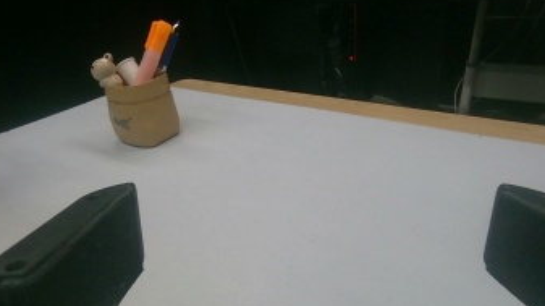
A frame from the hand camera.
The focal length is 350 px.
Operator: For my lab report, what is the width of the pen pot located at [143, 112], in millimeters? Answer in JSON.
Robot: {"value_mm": 79}
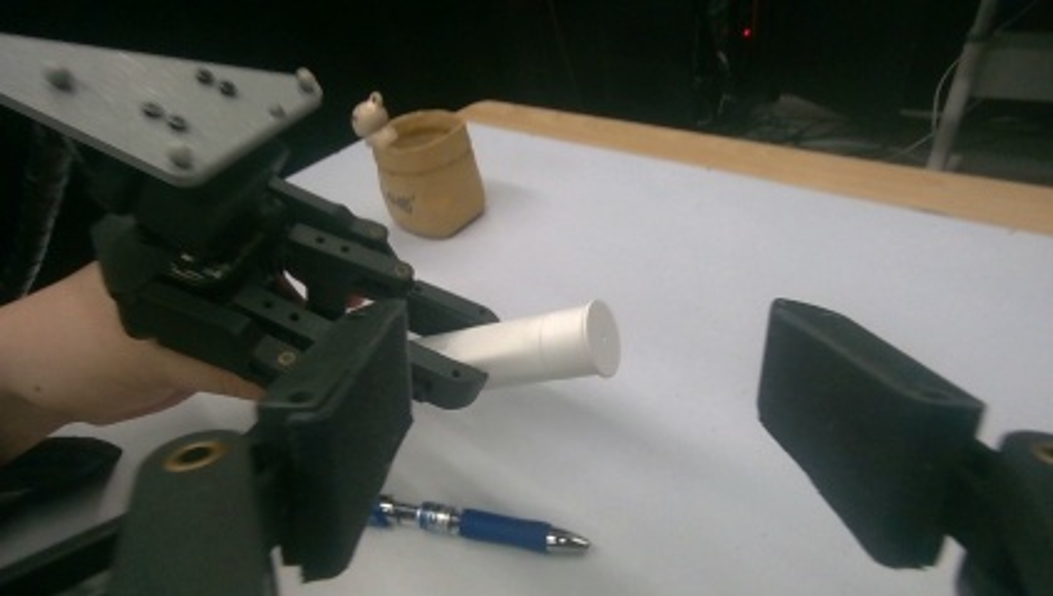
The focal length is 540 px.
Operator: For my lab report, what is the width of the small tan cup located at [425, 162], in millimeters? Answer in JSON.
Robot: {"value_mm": 75}
